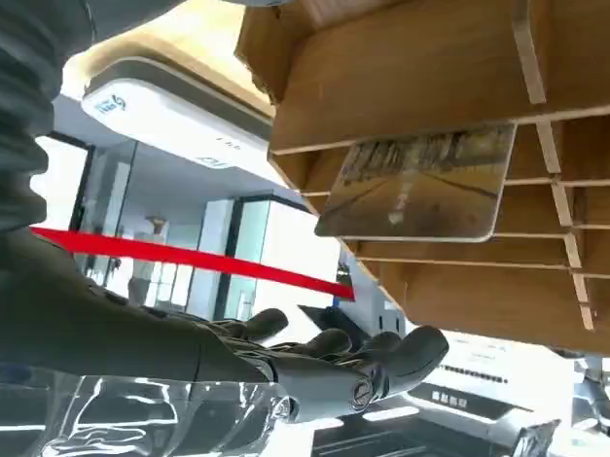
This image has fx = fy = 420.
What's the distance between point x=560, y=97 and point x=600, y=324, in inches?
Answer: About 5.5 inches
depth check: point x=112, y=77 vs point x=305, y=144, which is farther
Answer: Point x=112, y=77
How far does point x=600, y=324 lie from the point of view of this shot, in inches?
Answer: About 7.2 inches
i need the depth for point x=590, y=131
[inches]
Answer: About 4.4 inches
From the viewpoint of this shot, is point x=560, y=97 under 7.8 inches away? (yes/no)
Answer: Yes
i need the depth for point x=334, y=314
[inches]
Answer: About 60.1 inches
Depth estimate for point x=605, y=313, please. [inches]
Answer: About 7.2 inches
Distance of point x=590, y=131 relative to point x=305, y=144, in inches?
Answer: About 3.3 inches
